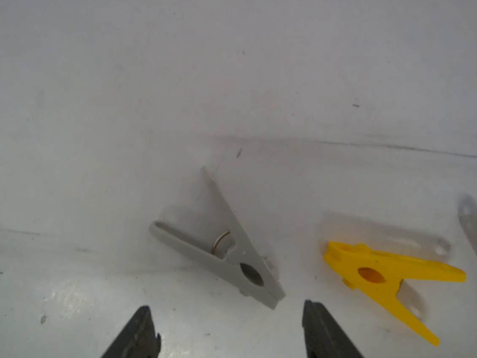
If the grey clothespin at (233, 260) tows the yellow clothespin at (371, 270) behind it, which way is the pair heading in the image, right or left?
left
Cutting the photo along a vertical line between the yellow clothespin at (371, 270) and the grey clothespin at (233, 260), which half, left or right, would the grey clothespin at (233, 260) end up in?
left
